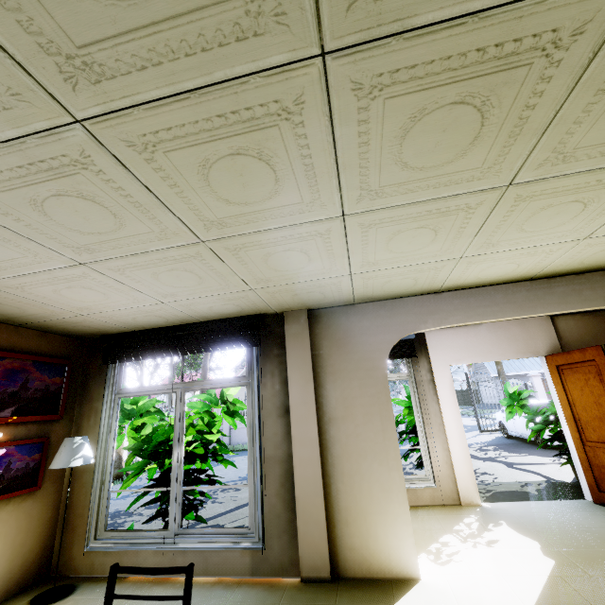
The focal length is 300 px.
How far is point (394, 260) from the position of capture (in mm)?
2699

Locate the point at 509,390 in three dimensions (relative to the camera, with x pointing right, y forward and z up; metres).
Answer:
(4.22, 6.19, -1.81)

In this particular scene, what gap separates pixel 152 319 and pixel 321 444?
2.52m

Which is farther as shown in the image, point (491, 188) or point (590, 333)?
point (590, 333)

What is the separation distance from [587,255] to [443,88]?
2.84 meters

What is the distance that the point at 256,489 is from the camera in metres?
3.36

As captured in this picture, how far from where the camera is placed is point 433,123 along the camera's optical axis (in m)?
1.37

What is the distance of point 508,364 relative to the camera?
31.5 metres

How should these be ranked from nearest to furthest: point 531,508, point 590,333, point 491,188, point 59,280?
1. point 491,188
2. point 59,280
3. point 531,508
4. point 590,333

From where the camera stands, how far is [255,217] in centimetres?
193

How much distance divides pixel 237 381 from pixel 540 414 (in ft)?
18.8

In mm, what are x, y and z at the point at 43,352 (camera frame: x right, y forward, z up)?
(-3274, 3816, -626)

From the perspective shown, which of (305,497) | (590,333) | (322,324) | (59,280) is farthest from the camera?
(590,333)

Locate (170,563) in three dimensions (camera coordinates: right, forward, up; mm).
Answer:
(-1451, 3328, -2876)

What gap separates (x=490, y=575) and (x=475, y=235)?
10.3ft

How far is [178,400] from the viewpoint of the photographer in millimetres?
3912

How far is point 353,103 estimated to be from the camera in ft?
4.08

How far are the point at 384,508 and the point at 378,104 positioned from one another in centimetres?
349

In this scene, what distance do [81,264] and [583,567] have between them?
204 inches

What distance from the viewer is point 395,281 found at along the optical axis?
10.4 feet

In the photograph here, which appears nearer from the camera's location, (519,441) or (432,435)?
(432,435)

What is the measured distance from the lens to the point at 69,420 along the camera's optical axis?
4027 millimetres

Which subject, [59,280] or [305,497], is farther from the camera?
[305,497]
